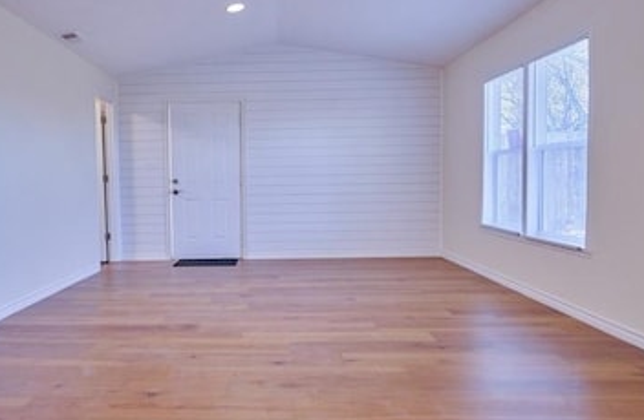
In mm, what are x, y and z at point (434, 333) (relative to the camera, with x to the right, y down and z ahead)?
(712, 805, 3260)

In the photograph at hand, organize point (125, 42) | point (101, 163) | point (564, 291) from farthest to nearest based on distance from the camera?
point (101, 163) > point (125, 42) > point (564, 291)

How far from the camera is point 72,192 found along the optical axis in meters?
4.59

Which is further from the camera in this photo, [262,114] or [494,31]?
[262,114]

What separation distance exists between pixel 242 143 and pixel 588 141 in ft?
12.4

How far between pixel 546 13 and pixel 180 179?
4.25 m

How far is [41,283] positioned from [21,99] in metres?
1.58

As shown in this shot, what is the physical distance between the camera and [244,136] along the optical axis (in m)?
5.99

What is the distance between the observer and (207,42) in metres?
5.28

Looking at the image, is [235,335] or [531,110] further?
[531,110]

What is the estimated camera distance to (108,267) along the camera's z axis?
18.0 ft

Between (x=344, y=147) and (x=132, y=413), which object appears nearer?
(x=132, y=413)

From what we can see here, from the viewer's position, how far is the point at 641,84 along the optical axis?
299cm

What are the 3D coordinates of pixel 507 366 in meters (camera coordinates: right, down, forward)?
(0.97, 0.83, 2.71)

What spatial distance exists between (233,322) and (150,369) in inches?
36.8

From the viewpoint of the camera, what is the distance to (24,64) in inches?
144

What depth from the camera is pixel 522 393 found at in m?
2.38

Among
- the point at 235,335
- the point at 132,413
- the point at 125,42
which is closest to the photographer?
the point at 132,413

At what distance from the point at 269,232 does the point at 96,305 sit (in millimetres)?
2683

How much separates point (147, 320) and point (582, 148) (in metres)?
3.38

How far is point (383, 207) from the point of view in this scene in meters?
6.22

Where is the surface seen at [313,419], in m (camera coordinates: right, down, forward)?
(-0.05, 0.88, 2.05)

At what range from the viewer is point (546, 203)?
417 cm
